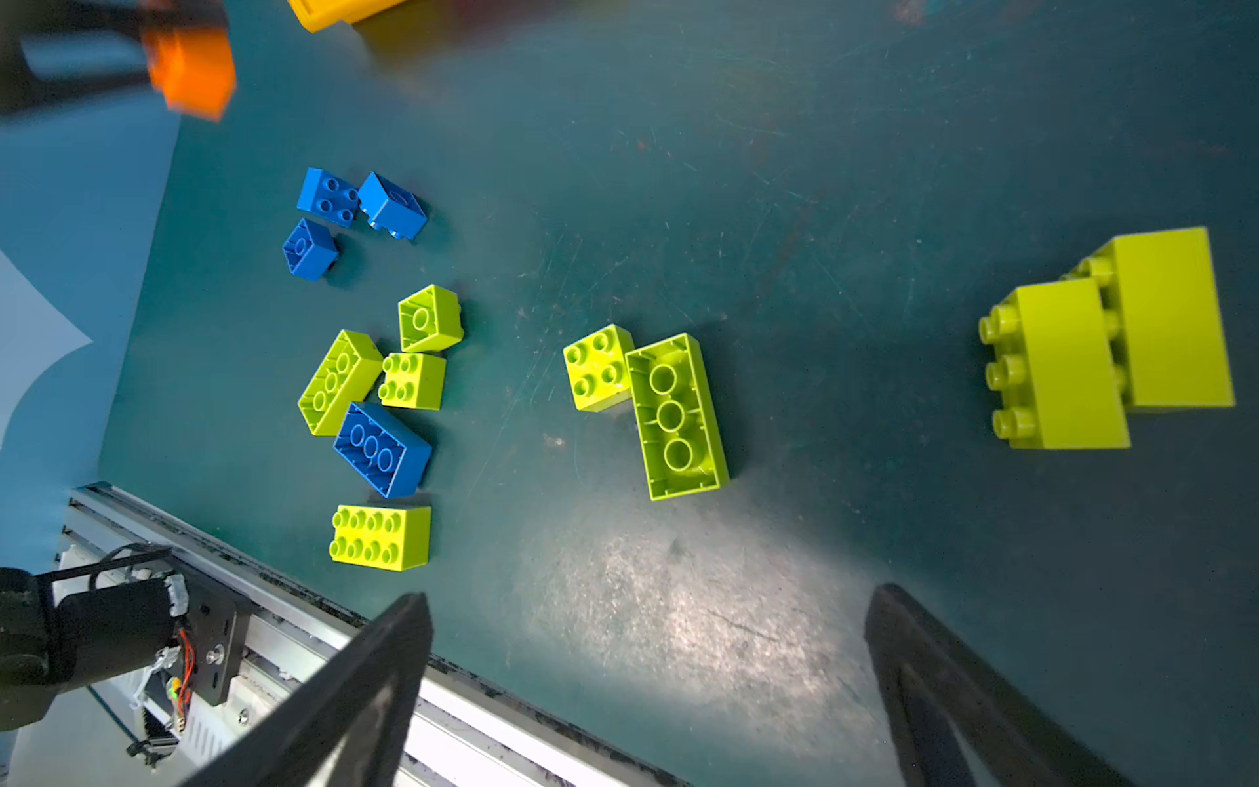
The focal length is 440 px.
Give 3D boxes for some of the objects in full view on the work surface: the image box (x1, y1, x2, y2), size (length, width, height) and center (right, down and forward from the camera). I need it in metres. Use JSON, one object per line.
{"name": "lime green toy brick", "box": [626, 333, 729, 500], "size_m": [0.065, 0.035, 0.023], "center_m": [0.023, 0.008, 0.203]}
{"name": "lime green toy brick", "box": [564, 325, 634, 412], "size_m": [0.033, 0.033, 0.023], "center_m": [-0.010, -0.011, 0.221]}

